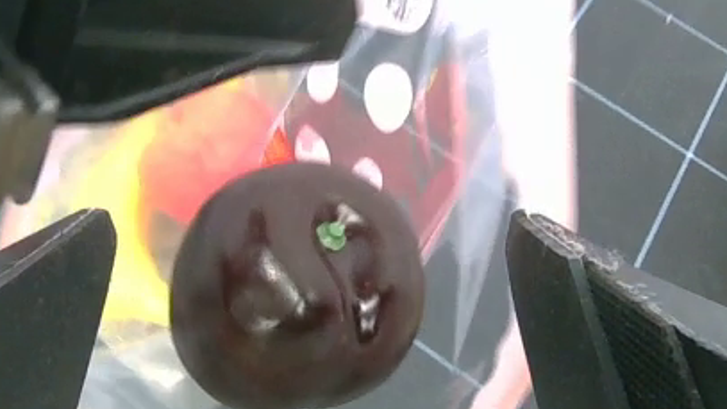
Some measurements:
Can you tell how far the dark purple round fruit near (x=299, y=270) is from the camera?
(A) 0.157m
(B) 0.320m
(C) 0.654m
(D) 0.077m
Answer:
(A)
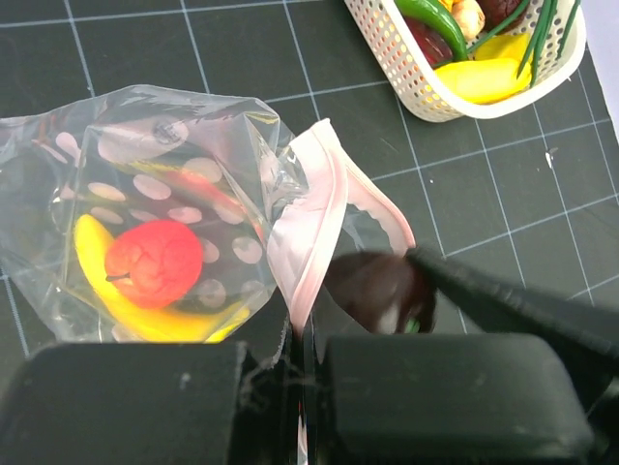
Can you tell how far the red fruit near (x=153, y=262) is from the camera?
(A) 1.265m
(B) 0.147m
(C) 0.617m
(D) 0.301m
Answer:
(D)
